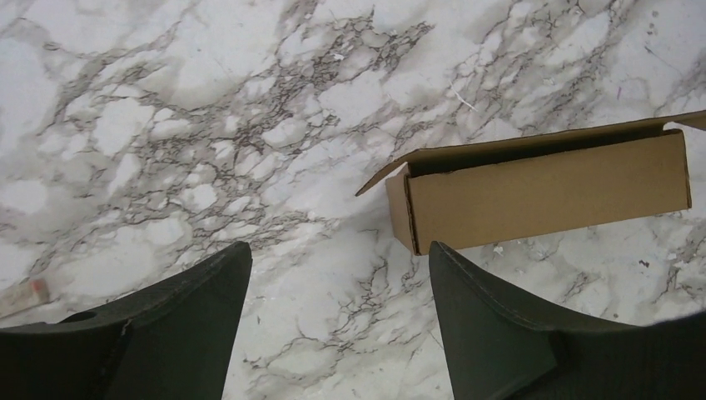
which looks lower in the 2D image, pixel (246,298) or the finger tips Pixel (246,298) is lower in the 2D image.
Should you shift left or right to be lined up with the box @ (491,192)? Hmm, right.
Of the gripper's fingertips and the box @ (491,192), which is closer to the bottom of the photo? The gripper's fingertips are nearer the bottom of the photo than the box @ (491,192).
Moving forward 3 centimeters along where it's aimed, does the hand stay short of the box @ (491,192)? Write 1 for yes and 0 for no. 1
